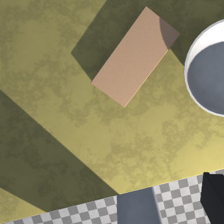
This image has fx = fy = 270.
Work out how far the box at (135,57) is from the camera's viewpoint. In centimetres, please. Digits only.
39.3
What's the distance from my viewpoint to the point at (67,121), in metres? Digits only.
0.440
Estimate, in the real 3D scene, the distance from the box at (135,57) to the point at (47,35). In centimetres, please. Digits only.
13.3
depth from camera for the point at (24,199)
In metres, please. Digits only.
0.475
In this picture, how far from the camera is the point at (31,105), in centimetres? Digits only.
43.4
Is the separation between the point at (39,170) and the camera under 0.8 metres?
Yes.
